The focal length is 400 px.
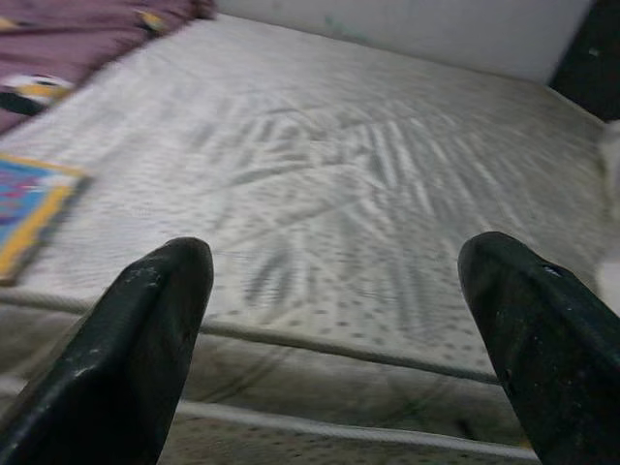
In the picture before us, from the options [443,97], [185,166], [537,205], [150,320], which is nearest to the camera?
[150,320]

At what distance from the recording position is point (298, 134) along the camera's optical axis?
2.097 ft

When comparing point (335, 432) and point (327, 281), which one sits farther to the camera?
point (327, 281)

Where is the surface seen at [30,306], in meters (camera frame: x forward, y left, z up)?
(0.297, 0.212, -0.056)

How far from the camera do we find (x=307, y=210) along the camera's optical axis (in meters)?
0.466

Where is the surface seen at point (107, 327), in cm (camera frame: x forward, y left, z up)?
(6.0, 3.1, -1.5)

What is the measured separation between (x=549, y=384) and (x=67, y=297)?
0.333 meters

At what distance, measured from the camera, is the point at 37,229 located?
355 mm

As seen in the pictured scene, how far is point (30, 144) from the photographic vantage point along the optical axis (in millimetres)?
474

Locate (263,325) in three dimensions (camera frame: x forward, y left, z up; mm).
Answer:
(324, 40, -76)

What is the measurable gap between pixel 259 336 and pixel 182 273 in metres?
0.245

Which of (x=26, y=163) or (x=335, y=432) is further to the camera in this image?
(x=26, y=163)

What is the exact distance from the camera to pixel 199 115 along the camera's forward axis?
0.627 metres

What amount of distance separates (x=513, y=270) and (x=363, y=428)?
0.938 ft

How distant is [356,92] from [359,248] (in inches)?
21.99

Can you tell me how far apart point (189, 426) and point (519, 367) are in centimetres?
32.6

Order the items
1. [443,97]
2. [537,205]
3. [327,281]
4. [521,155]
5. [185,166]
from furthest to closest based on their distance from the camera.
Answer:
[443,97] > [521,155] > [537,205] > [185,166] > [327,281]

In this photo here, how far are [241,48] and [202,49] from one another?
4.37 inches

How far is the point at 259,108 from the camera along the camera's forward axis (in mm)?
694

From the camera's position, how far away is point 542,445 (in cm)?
7.0

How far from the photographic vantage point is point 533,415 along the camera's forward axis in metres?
0.072

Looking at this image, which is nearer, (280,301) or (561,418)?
(561,418)

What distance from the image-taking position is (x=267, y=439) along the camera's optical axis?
0.340 metres
